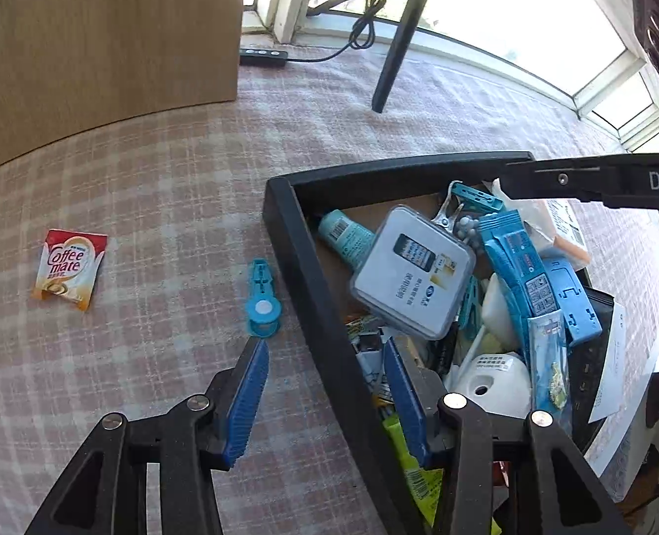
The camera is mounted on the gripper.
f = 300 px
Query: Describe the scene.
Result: Black robot grippers with blue pads reach over a checked cloth beside a window. A dark box on the right is crammed with small items, including a clear-lidded case, blue packets and a white device. A red and white Coffee-mate sachet and a blue clip-like item lie on the cloth to the left.
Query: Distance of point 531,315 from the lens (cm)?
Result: 15.7 centimetres
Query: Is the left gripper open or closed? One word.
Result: Open
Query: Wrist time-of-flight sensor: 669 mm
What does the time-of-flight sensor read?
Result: 669 mm
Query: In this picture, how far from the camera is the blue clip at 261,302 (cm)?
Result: 17.7 centimetres
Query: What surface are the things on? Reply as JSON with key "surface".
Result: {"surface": "checked cloth"}
